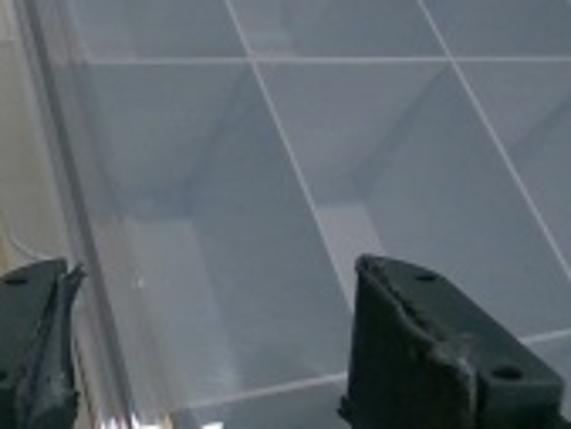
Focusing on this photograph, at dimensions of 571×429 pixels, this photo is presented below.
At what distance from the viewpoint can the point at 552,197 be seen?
0.208 metres

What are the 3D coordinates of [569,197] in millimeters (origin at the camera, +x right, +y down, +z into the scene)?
(73, -4, 210)

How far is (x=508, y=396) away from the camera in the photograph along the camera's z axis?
0.074m

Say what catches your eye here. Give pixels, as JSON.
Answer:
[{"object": "clear lid", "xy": [454, 146]}]

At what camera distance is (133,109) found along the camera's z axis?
16.5cm

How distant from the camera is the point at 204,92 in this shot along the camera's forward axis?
173 millimetres

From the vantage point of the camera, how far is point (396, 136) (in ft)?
0.649

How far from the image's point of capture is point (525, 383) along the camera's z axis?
0.075m

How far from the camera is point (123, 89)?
16.6cm

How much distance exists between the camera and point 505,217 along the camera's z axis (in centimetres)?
19.5
